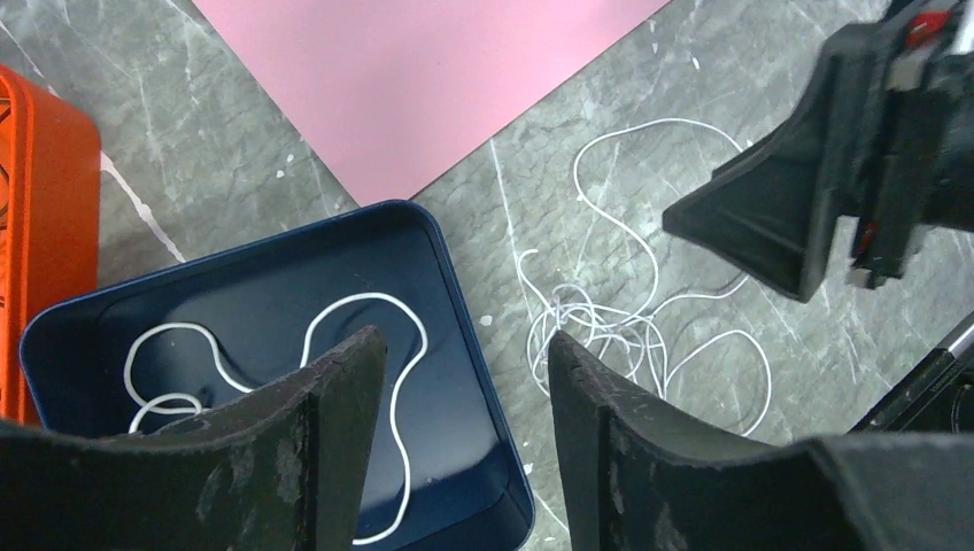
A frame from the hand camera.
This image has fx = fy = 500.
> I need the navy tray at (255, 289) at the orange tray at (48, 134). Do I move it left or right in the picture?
left
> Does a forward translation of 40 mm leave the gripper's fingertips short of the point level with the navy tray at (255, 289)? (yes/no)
yes
